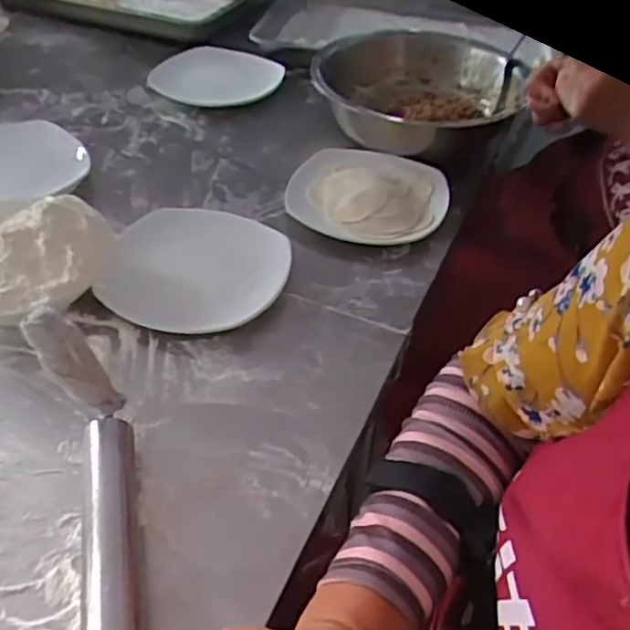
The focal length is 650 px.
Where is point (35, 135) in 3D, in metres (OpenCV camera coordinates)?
(-0.339, -0.218, 0.791)

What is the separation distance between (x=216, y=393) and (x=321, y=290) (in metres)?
0.164

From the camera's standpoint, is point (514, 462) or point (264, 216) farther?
point (264, 216)

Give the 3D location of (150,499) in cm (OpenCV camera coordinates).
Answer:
(-12.2, 13.7, 48.2)

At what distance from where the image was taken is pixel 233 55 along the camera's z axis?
107.2 centimetres

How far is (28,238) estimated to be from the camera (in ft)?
1.893

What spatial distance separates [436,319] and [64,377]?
0.506 metres

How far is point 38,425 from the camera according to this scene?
0.532 metres

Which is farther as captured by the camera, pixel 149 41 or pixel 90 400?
pixel 149 41

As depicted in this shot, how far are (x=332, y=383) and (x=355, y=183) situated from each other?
0.950 feet

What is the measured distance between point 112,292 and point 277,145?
1.197 ft

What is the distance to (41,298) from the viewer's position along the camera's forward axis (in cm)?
55.7

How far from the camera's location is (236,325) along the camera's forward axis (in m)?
0.601

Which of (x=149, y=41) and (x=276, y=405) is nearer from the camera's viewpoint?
(x=276, y=405)

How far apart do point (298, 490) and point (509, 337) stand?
20.0 cm

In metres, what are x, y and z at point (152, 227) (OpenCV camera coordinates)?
(-0.179, -0.096, 0.715)

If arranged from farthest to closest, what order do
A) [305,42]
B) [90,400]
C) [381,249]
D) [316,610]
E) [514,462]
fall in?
[305,42] → [381,249] → [90,400] → [514,462] → [316,610]

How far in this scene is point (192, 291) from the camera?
627 mm

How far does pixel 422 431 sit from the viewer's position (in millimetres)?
427

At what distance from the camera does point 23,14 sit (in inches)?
45.70

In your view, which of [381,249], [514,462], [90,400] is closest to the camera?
[514,462]

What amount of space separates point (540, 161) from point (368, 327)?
49.6cm

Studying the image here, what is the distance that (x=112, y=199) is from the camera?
30.67 inches
